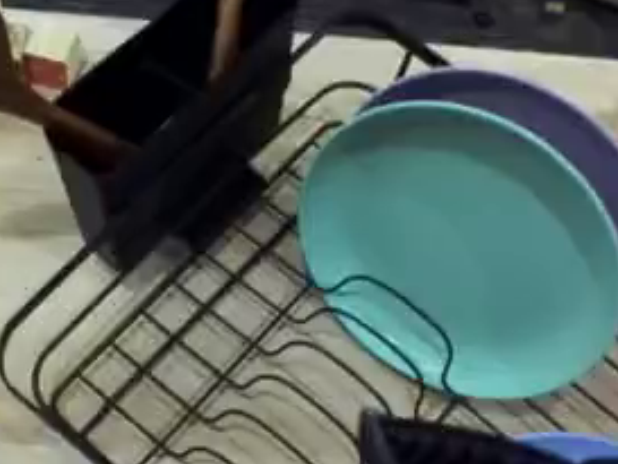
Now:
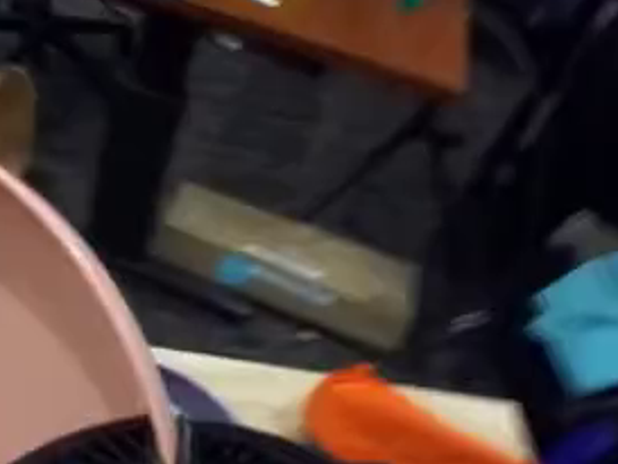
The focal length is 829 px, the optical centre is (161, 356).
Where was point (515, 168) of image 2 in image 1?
out of view
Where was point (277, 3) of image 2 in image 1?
out of view
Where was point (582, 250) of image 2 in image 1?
out of view
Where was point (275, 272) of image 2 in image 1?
out of view
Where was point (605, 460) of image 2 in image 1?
out of view
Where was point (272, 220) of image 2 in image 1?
out of view
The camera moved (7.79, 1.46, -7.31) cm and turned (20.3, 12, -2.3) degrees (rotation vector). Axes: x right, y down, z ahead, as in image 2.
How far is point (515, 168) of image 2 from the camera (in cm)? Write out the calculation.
In image 1: out of view, so can't triangulate
Estimated depth: about 255.1 cm
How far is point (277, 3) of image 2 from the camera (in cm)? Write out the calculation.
In image 1: out of view, so can't triangulate
Estimated depth: about 146.7 cm
